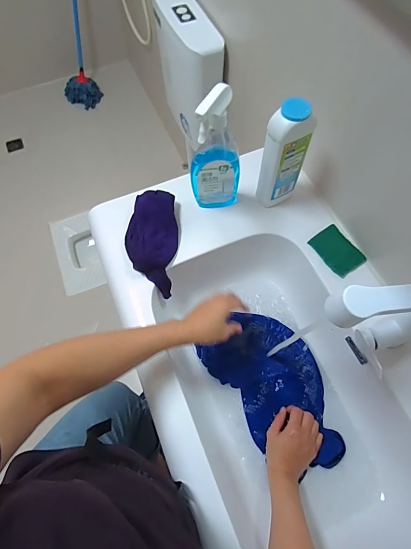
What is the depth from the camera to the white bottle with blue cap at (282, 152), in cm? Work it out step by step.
Opposite edges: (302, 98), (265, 207)
Real size across the line of sight ≈ 22.3 cm
Size in pixels = √((302 − 265)² + (207 − 98)²) = 115 px
Focal length ≈ 320 px
Depth = focal length × real size / size in pixels = 320 × 22.3 / 115 = 62.1 cm
